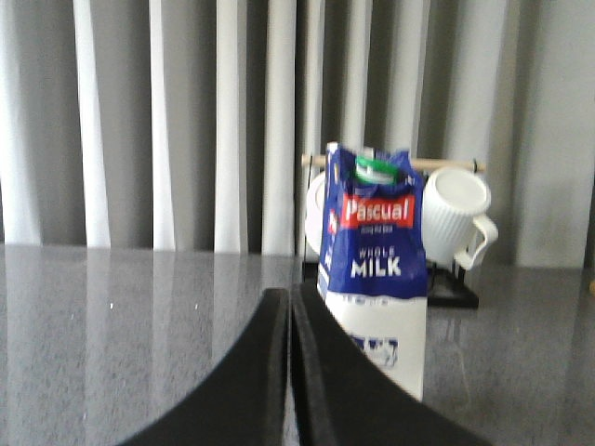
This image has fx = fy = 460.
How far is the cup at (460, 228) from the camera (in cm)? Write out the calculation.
True size ≈ 12.1 cm
Edge pixels: (460, 168), (460, 264)
Size in pixels = 264 − 168 = 96 px
Depth = focal length × true size / size in pixels = 460 × 12.1 / 96 = 58.0 cm
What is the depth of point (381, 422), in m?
0.06
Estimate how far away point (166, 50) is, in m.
0.72
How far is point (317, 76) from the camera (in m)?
0.71
